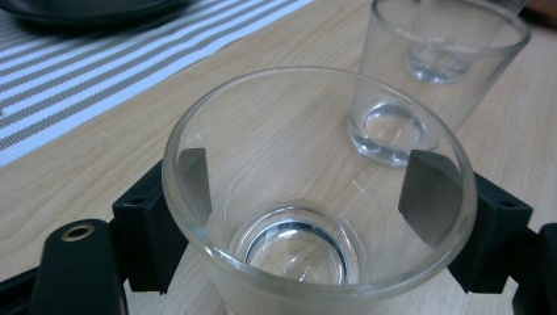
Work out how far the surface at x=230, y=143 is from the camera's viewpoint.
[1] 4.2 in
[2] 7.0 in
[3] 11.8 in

1

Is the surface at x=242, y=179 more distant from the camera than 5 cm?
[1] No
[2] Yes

2

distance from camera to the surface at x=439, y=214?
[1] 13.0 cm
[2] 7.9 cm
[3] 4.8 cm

2

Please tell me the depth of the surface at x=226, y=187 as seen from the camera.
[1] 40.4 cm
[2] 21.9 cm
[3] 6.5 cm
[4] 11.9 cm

4

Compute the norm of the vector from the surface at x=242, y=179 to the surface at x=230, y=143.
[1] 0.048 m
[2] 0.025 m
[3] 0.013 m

2

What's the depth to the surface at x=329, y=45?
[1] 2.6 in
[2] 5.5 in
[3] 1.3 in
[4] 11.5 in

4

